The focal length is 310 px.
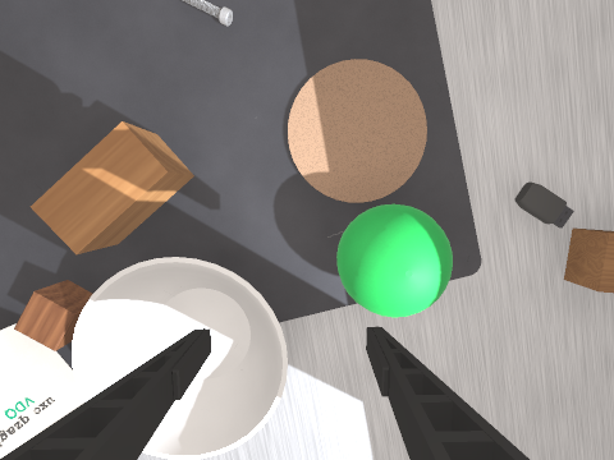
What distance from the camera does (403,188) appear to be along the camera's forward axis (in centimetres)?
21.3

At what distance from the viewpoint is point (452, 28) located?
0.202 m

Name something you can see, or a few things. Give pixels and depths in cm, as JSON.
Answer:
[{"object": "plug", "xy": [544, 205], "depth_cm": 20.3}, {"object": "block", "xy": [111, 189], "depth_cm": 18.0}, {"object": "coaster", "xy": [357, 130], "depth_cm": 20.5}, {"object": "bolt", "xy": [214, 10], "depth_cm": 19.7}, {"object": "bowl", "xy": [163, 317], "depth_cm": 22.4}, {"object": "ball", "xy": [394, 260], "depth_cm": 15.2}]

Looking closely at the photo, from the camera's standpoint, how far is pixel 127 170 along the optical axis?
0.179 metres

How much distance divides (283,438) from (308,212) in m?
0.175

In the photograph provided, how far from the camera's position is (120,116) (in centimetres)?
21.3

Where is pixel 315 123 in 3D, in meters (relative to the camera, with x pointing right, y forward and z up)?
(0.006, 0.206, 0.071)

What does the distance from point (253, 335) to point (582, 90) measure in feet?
0.924

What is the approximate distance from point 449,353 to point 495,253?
0.266 feet

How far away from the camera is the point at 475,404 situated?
0.232 m

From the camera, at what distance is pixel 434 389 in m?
0.083

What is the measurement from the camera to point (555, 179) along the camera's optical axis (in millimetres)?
211

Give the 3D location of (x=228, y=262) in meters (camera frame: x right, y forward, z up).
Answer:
(-0.055, 0.223, -0.023)

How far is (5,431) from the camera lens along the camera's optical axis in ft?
0.597

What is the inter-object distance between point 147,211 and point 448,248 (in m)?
0.187
